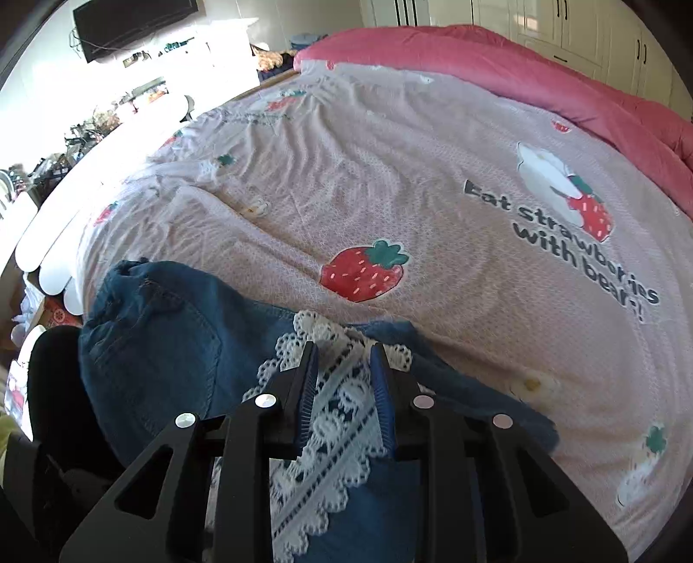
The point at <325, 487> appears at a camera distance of 10.4 cm.
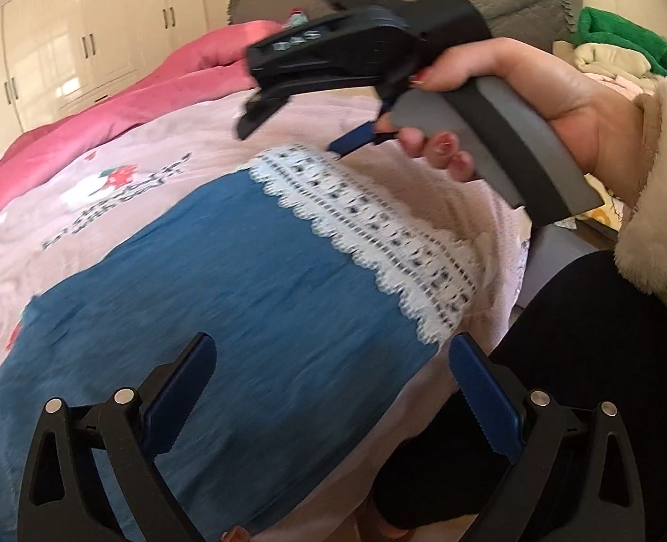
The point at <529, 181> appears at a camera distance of 10.9 cm.
